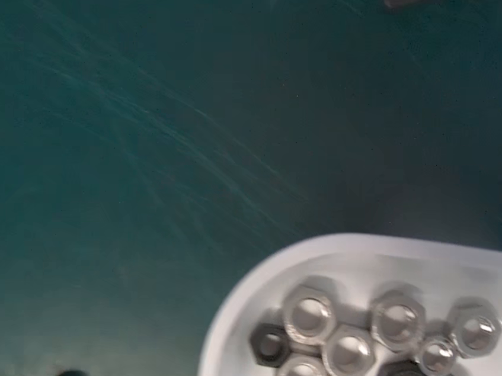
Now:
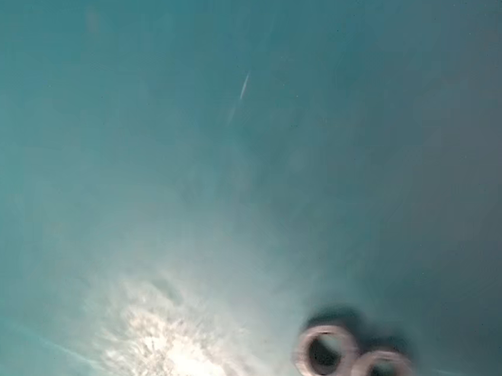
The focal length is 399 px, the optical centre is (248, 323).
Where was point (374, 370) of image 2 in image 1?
out of view
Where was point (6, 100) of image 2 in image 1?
out of view
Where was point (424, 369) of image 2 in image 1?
out of view
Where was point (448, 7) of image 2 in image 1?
out of view
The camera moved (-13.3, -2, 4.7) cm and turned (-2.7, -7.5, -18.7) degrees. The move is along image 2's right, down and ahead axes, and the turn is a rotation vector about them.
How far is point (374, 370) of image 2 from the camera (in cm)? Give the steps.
Match in image 1: out of view, so can't triangulate
Estimated depth ≈ 16.8 cm
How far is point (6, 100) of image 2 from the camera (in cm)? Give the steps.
Match in image 1: out of view, so can't triangulate
Estimated depth ≈ 18.9 cm
